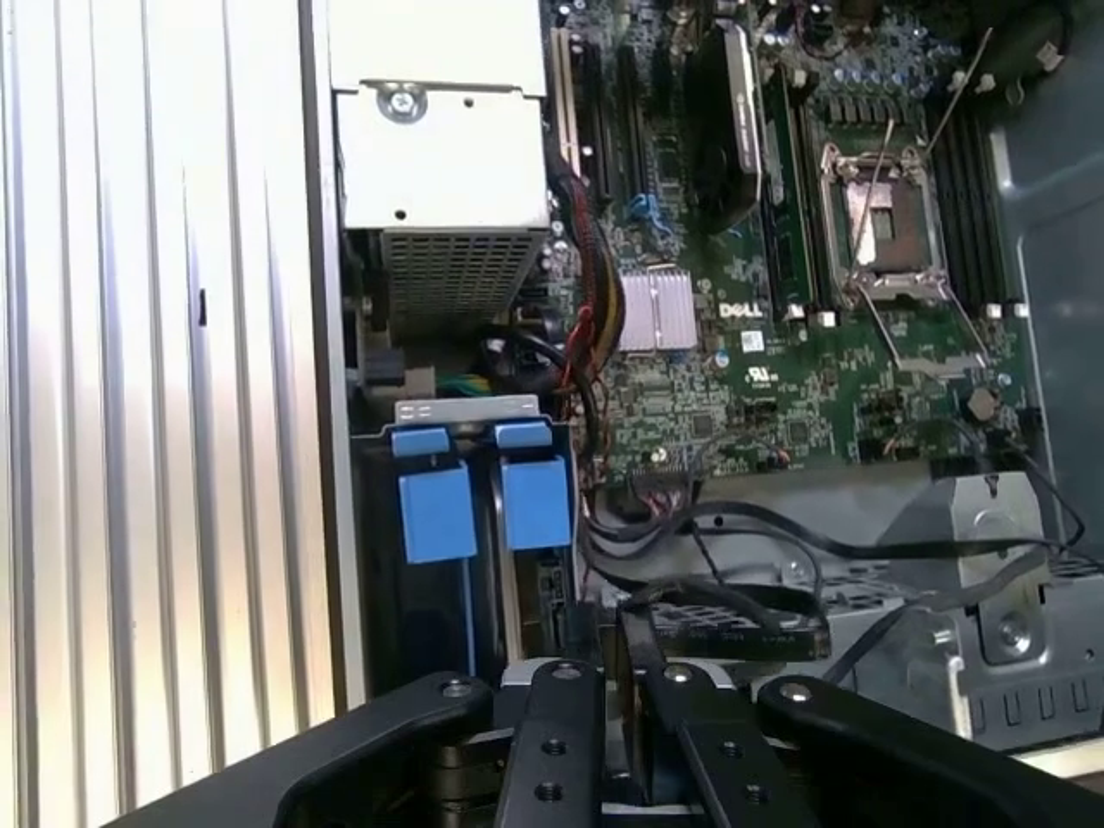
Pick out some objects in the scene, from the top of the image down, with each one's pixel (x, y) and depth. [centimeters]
silver heatsink: [659, 302]; 36.8 cm
black cable: [537, 345]; 27.7 cm
green motherboard: [790, 376]; 38.9 cm
black cable: [544, 382]; 30.3 cm
black cable: [696, 468]; 36.5 cm
black cable: [639, 530]; 34.9 cm
black cable: [597, 561]; 35.8 cm
black cable: [978, 594]; 26.5 cm

